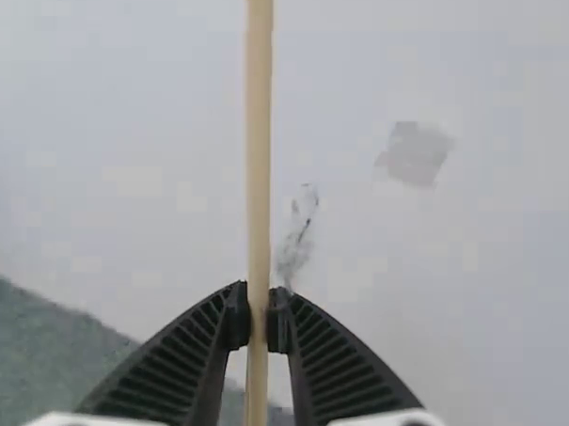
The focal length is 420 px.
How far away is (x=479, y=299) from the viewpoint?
0.429 m

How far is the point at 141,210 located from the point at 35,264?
19.3 cm

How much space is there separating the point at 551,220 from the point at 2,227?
2.073ft

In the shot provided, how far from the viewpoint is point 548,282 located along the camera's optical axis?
1.322ft

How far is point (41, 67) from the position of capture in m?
0.450

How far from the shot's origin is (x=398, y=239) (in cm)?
42.5

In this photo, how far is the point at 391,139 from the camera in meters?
0.386

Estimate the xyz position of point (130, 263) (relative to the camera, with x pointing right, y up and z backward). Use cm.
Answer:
(-19.2, -6.3, -53.2)

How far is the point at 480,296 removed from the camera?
0.427 m

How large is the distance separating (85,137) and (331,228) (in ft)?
0.945

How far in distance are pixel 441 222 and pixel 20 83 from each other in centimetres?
46.5

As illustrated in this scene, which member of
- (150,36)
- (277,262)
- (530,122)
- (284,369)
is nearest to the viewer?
(530,122)

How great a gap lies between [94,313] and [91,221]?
13.9cm

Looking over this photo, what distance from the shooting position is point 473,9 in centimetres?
33.8

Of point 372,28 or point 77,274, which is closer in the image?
point 372,28

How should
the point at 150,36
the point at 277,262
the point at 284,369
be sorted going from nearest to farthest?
the point at 150,36 → the point at 277,262 → the point at 284,369

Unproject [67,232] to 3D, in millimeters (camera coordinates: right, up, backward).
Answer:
(-271, -25, -536)

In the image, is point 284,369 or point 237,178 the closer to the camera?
point 237,178

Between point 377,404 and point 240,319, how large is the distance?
1.77 inches

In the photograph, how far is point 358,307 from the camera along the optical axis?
1.533 ft

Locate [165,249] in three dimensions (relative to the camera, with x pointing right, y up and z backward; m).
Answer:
(-0.143, -0.044, -0.511)

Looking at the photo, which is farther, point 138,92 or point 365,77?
point 138,92

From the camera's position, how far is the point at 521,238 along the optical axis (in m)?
0.394
